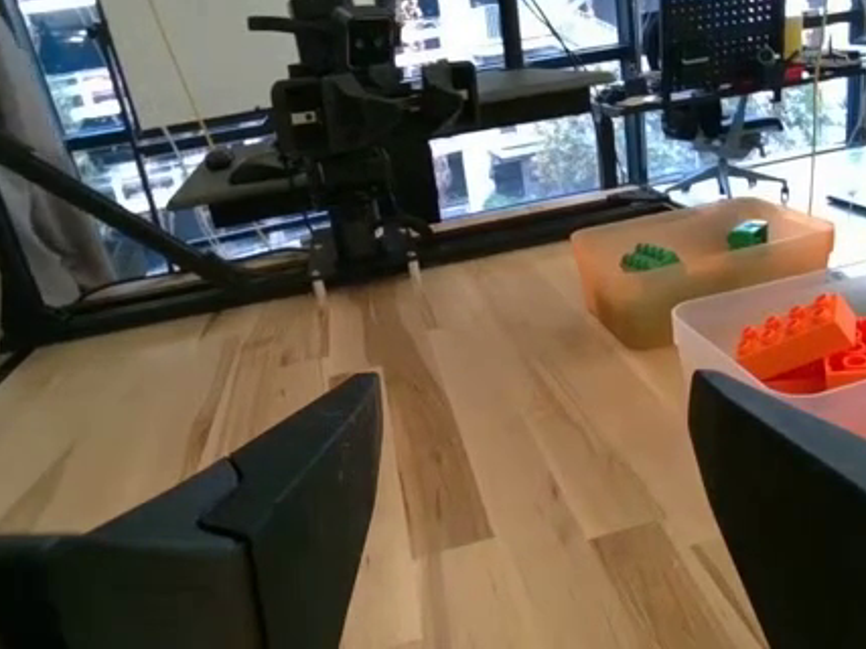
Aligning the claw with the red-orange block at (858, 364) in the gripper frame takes 0.20 m right and 0.11 m down.
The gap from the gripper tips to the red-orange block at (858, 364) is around 0.32 m.
